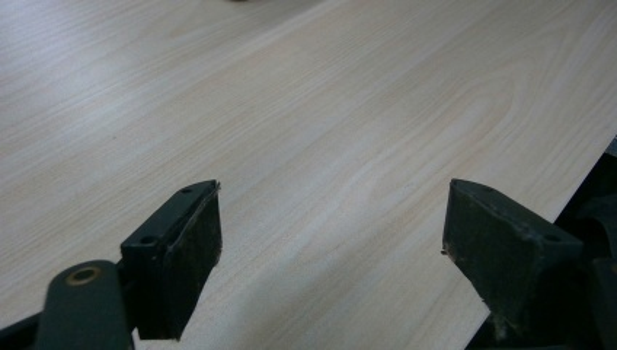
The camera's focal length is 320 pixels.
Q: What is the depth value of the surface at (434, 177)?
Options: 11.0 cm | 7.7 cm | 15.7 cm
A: 15.7 cm
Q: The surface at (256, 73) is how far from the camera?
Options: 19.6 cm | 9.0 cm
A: 19.6 cm
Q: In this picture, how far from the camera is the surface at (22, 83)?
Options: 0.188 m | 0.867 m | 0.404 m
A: 0.188 m
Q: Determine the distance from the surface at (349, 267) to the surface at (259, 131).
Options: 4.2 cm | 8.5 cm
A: 8.5 cm
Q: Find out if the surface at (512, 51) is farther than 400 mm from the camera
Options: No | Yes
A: No
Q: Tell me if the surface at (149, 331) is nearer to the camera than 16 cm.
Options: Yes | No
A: Yes
